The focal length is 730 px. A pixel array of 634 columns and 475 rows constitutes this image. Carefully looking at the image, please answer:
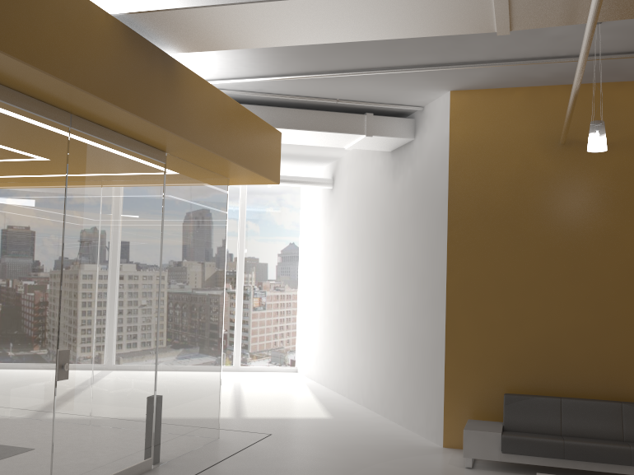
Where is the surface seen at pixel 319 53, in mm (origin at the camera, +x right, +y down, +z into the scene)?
(29, -2031, 8117)

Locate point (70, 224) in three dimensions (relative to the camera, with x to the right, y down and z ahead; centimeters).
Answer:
(-206, -11, 600)

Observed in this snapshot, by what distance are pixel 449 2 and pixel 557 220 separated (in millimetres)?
4338

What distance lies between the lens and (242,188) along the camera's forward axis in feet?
55.3

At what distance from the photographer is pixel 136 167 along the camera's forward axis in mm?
7048

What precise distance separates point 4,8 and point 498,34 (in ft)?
12.2

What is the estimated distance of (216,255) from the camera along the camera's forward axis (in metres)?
8.92

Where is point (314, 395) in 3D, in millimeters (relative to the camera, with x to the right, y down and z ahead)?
(-40, 2870, 13239)

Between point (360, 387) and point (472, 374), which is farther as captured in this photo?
point (360, 387)

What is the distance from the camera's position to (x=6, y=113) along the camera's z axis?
17.1 ft

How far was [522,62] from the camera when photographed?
8.17 metres

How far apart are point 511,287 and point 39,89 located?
19.9 feet

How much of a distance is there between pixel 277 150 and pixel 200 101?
241cm

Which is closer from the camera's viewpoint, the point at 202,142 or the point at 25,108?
the point at 25,108

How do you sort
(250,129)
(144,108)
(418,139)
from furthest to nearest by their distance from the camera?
(418,139) > (250,129) > (144,108)

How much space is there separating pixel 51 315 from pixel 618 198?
6.56m

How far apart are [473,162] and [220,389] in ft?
14.0

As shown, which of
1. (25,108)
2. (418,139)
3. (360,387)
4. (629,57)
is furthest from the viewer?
(360,387)

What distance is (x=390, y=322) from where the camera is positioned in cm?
1114

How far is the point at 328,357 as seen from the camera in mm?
14421

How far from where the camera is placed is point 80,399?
615 centimetres

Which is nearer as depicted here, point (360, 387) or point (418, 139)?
point (418, 139)

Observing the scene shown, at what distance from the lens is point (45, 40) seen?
487 cm
